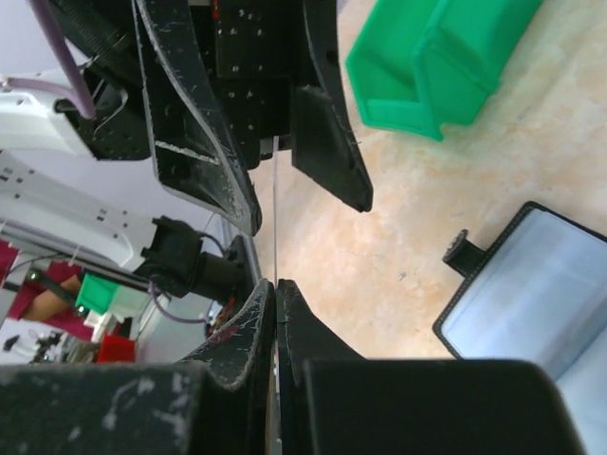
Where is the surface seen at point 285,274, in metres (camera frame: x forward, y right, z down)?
(0.501, -0.022, 0.057)

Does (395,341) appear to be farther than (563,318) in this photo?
Yes

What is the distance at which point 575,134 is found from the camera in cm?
24.9

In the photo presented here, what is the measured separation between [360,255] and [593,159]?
0.646 ft

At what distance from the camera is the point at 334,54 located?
0.204 m

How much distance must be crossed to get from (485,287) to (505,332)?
31 mm

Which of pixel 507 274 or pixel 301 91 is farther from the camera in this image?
pixel 507 274

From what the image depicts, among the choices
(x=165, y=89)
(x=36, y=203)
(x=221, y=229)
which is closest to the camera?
(x=165, y=89)

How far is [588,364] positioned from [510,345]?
38 millimetres

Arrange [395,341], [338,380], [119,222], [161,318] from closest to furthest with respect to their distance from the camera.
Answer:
[338,380]
[395,341]
[119,222]
[161,318]

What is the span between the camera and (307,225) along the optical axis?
1.642 ft

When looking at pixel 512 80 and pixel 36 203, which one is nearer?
pixel 512 80

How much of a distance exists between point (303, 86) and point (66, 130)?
21.7cm

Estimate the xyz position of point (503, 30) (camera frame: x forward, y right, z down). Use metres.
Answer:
(0.306, 0.147, -0.146)

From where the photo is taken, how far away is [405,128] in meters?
0.340

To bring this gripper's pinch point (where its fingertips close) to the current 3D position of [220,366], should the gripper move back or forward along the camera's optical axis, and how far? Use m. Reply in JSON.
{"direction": "back", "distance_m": 0.076}

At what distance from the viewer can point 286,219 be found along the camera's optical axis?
55.8 cm

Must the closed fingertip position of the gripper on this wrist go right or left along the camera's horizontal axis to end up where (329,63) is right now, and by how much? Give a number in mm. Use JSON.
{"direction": "right", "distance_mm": 21}

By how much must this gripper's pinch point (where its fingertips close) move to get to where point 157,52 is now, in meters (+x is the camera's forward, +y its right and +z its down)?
(0.021, -0.052, -0.095)

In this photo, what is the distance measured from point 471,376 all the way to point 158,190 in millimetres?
855

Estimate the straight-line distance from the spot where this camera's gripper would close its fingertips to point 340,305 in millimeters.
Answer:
243

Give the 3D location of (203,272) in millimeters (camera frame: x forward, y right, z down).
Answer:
(561, -138, 62)

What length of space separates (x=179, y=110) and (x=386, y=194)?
0.776 ft

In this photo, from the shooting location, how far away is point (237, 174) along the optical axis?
0.164m

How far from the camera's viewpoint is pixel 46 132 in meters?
0.326

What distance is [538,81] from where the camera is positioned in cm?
28.7

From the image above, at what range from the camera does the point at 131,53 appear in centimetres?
26.5
